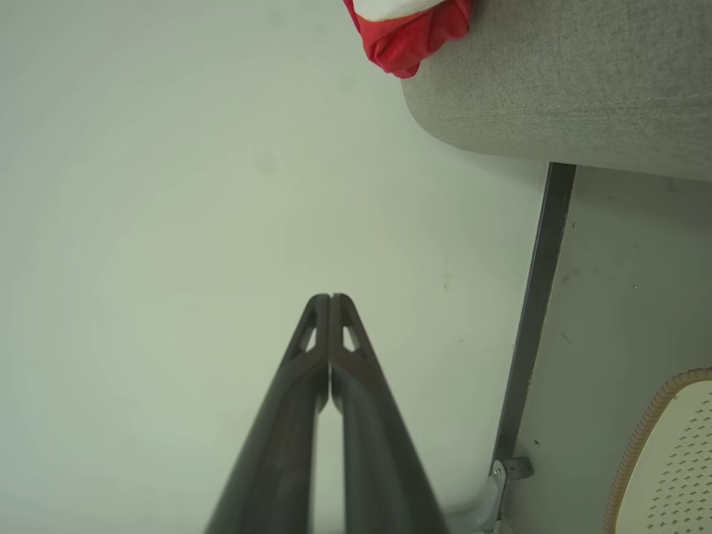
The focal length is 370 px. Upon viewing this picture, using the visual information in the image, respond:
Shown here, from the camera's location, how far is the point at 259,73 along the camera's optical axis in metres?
0.510

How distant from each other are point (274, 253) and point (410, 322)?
0.292m

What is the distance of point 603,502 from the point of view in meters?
0.617

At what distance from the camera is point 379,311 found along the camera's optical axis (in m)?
0.683

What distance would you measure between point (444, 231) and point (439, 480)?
656 millimetres

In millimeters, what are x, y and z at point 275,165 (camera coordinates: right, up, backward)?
(-121, 152, -556)

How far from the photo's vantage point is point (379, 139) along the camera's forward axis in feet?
1.879

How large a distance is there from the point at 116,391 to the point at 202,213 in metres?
0.375

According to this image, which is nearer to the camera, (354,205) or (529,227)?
(354,205)

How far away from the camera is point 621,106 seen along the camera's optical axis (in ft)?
0.567

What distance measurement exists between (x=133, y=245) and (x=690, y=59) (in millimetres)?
626

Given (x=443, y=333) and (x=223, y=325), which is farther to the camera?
(x=443, y=333)

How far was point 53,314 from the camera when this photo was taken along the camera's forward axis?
55.8cm

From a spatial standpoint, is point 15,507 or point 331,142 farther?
point 15,507

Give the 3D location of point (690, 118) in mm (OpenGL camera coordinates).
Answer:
(135, 60, -149)

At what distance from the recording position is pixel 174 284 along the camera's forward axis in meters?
0.588

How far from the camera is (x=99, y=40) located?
1.497ft
